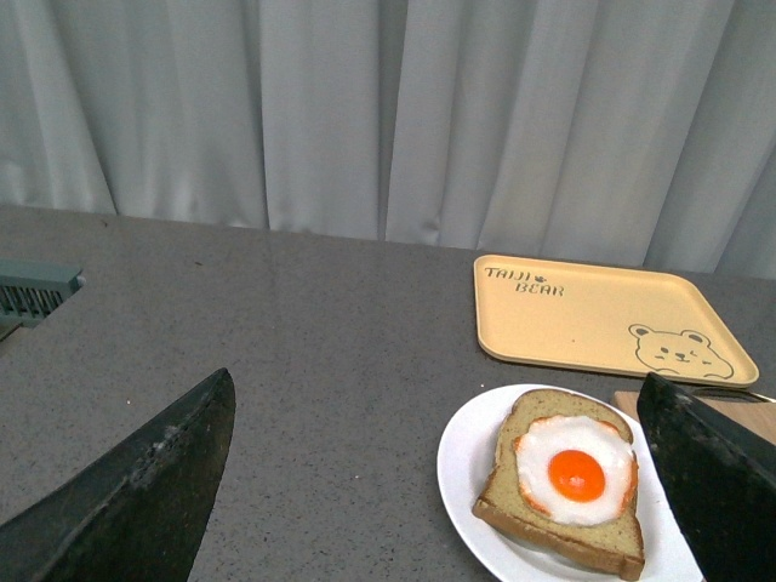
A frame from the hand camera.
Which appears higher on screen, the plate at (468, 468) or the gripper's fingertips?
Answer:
the gripper's fingertips
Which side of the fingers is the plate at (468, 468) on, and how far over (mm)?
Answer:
55 right
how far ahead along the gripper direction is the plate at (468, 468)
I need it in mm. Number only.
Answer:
186
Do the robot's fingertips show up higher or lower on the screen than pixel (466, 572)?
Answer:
higher
